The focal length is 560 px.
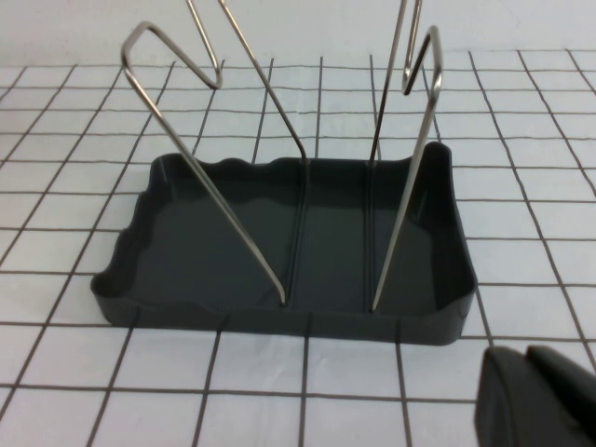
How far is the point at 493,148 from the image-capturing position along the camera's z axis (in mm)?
451

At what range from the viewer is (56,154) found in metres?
0.448

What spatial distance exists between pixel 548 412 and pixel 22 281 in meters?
0.331

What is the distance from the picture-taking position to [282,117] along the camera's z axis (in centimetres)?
48.2

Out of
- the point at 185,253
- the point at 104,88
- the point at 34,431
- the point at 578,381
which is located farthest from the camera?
the point at 104,88

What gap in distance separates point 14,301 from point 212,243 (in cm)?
12.2

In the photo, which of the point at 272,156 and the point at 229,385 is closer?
the point at 229,385

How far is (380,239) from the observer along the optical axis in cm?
37.1

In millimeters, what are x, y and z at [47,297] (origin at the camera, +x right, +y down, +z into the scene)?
(-148, 37, 339)

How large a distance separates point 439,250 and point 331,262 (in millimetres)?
68

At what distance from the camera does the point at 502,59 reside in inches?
21.87

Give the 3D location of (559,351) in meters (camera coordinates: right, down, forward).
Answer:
(0.143, 0.063, 0.311)

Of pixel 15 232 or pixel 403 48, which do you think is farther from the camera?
pixel 403 48

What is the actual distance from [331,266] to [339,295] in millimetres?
24

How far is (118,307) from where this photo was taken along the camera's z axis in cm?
31.1

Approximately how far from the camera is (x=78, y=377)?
29.8 centimetres

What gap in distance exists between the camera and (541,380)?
0.099 metres

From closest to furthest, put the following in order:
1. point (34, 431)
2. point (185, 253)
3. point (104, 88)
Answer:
1. point (34, 431)
2. point (185, 253)
3. point (104, 88)

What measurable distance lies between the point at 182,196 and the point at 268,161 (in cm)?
7.7

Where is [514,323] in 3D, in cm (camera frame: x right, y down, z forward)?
(12.4, 5.0, 32.4)

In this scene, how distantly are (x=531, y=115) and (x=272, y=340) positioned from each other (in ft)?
1.038

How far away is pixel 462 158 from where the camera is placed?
44.2cm

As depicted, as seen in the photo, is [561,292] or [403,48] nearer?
[561,292]
